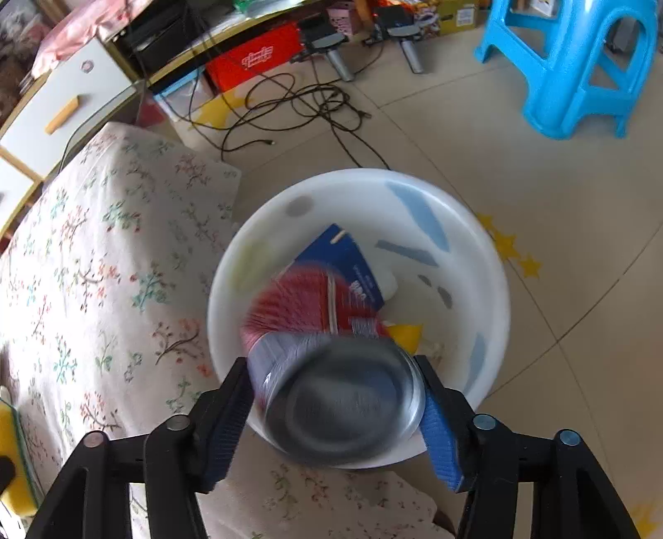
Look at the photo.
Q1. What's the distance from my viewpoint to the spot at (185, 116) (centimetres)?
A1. 61.9

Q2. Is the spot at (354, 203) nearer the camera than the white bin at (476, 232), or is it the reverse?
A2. white bin at (476, 232)

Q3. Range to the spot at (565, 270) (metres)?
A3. 0.400

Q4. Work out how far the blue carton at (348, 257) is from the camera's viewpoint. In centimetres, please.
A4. 23.3

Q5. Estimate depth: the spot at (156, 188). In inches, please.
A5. 9.8

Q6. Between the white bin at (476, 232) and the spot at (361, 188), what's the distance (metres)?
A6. 0.091

